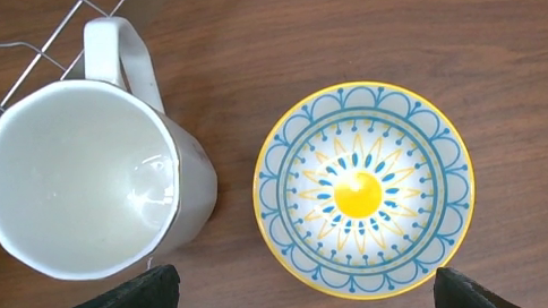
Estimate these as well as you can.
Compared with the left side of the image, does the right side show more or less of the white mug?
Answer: Less.
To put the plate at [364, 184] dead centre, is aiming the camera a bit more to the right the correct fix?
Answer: Yes.
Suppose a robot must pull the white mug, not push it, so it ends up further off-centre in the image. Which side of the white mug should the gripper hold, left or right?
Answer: Left.
